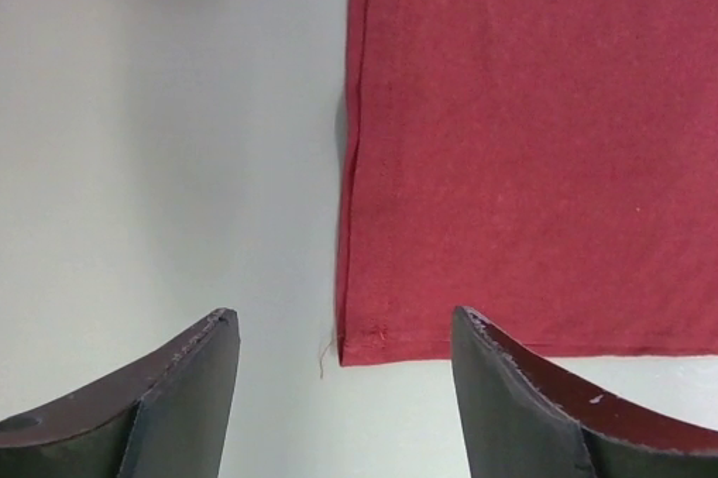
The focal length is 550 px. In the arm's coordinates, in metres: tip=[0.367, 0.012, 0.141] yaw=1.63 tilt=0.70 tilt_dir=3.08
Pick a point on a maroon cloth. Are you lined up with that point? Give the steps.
Maroon cloth: pixel (564, 165)
Where the gripper would land if it went straight down: (314, 250)
Error right in the image ≈ 0.124 m
Error up in the image ≈ 0.041 m
Image right, in the arm's axes = (cos(yaw), sin(yaw)) = (cos(1.63), sin(1.63)) = (-0.059, 0.998)
Image up, in the arm's axes = (-sin(yaw), cos(yaw)) = (-0.998, -0.059)
Move = error right · image right + error up · image up = 0.124 · (-0.059, 0.998) + 0.041 · (-0.998, -0.059) = (-0.048, 0.121) m
New position = tip + move = (0.367, 0.012) + (-0.048, 0.121) = (0.319, 0.133) m
Distance to move = √((-0.048)² + 0.121²) = 0.130 m
Lined up (within 0.02 m)? 0.130 ≥ 0.02, so no
